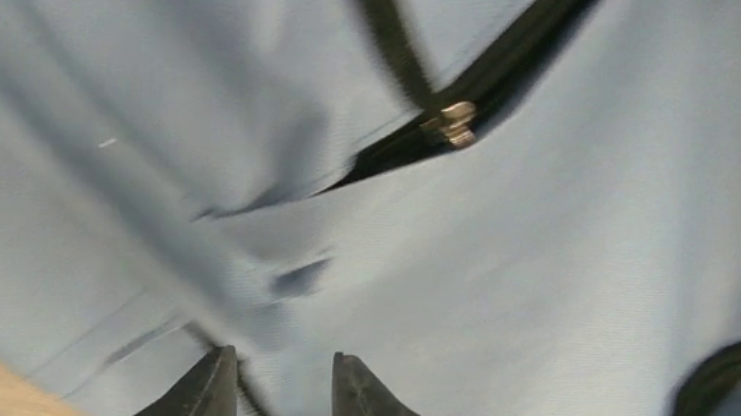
(1) The fabric at x=55, y=117 — how far ahead of the fingertips along the approach axis (millimeters)? Roughly is fine. Format: JSON
Solution: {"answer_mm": 51}
(2) How much farther forward along the gripper's axis is the black zipper track at x=510, y=62 than the fingertips (millimeters)? Roughly is fine. Format: JSON
Solution: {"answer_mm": 74}
(3) how far is the fabric at x=55, y=117 off the gripper centerline, left or right (millimeters)? Roughly is fine. Format: JSON Count right as positive.
Solution: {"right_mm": -56}
(4) Could you work out how far sideways the hand needs to shift to line up with the black zipper track at x=510, y=62 (millimeters)? Roughly is fine. Format: JSON Count right as positive.
Solution: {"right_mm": 64}
